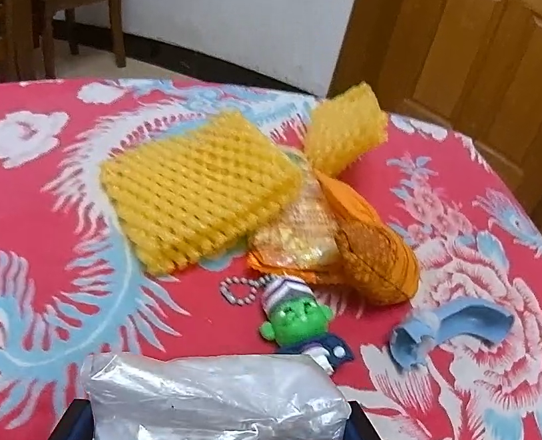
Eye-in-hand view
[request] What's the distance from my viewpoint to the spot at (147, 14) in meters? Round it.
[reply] ~1.6 metres
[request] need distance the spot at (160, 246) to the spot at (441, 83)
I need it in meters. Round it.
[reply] ~1.5 metres
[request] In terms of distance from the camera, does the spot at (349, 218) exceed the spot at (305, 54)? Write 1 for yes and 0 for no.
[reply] 0
